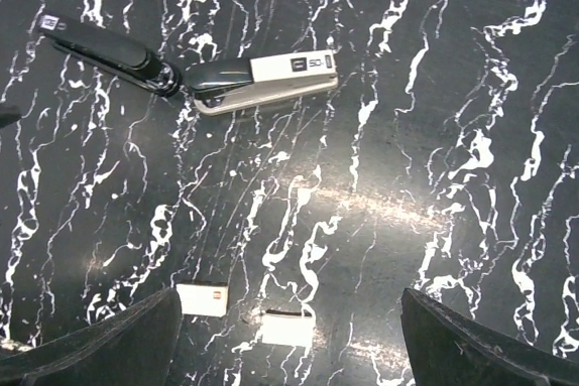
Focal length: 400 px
Along the tool axis, the stapler @ (230, 85) sits beyond the tool tip by 27.3 cm.
To bring the tool in line with the stapler @ (230, 85), nudge it left.
